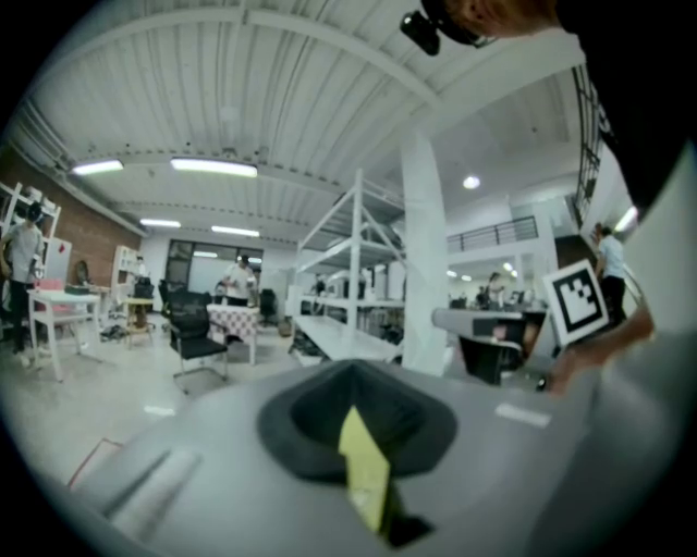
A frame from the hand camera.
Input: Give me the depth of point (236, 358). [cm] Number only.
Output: 204
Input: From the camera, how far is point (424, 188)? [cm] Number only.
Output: 111
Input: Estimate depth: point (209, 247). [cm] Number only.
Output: 423
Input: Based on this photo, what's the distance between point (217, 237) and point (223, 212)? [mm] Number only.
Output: 1619
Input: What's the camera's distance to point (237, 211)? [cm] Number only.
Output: 341
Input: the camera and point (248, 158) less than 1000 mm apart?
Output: No.
